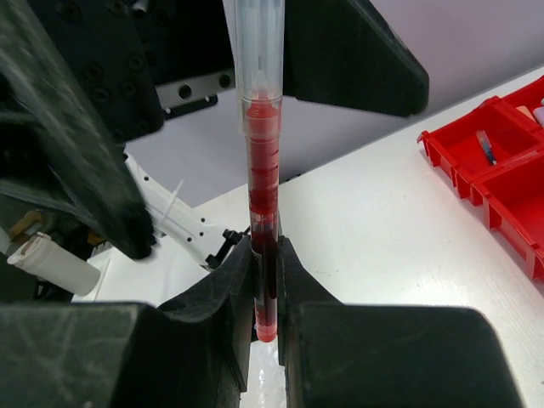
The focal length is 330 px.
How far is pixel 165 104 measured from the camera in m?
0.140

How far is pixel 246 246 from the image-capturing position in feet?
0.416

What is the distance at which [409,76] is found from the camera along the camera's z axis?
0.099 m

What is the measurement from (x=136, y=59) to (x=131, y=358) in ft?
0.388

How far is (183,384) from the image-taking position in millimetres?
42

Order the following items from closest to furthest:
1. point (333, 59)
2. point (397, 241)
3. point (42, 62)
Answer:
1. point (42, 62)
2. point (333, 59)
3. point (397, 241)

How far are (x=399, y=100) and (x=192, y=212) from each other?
433 millimetres

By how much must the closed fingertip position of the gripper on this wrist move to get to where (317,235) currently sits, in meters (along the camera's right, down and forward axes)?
(0.079, 0.045, 0.497)

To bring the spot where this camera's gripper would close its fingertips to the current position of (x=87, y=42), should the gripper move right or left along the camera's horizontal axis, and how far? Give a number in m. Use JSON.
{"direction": "left", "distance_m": 0.059}

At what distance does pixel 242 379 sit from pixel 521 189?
1.790 feet

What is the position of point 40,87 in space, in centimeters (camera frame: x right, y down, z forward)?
(-4.6, -2.2, 6.4)

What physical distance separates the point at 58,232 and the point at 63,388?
301.6cm

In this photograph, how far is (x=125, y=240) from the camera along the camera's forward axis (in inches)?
2.45

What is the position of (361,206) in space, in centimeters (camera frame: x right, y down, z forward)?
(15.7, 0.9, 63.9)

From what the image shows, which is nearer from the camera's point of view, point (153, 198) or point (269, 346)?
point (269, 346)

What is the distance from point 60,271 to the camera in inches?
31.83

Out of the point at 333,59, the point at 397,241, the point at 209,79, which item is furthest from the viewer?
the point at 397,241

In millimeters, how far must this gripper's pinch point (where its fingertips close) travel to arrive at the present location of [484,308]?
417

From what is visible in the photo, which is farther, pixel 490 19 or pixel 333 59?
pixel 490 19

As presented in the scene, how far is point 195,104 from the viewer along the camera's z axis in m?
0.154

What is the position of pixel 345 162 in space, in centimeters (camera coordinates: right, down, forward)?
(14.6, -8.6, 73.5)

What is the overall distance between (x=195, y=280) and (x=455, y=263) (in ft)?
1.643

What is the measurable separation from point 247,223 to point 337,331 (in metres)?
0.715

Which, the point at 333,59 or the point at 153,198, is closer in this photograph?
the point at 333,59

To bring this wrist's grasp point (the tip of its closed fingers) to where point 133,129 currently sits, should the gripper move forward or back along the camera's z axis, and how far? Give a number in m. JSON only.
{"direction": "back", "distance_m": 0.021}

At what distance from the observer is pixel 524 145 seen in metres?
0.500

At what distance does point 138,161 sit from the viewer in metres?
0.757
